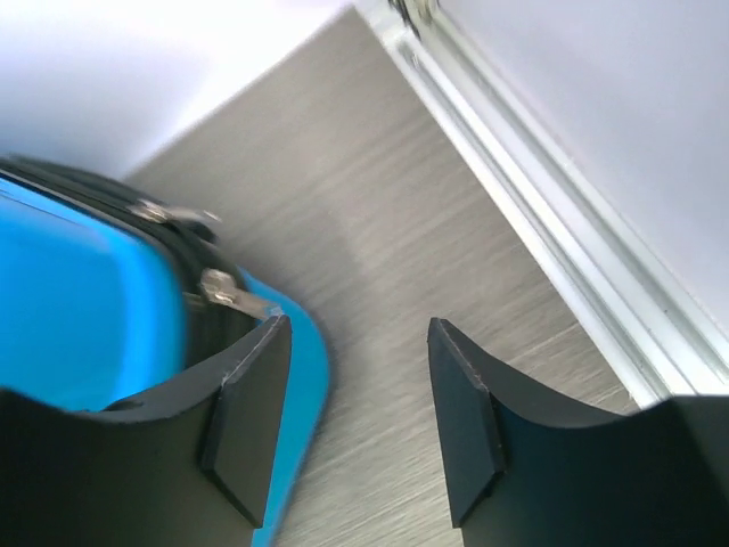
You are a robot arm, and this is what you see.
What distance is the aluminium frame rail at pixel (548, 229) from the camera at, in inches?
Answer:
10.6 inches
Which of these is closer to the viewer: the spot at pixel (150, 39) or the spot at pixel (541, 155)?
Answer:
The spot at pixel (541, 155)
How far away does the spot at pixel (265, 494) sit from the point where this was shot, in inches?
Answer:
4.6 inches
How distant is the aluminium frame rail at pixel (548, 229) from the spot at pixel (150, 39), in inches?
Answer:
13.1 inches
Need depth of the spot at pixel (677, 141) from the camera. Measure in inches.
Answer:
7.8 inches
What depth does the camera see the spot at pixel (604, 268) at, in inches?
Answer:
10.2 inches
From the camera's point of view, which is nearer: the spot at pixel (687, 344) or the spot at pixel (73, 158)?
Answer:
The spot at pixel (687, 344)
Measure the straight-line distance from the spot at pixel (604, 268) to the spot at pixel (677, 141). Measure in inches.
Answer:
3.2 inches
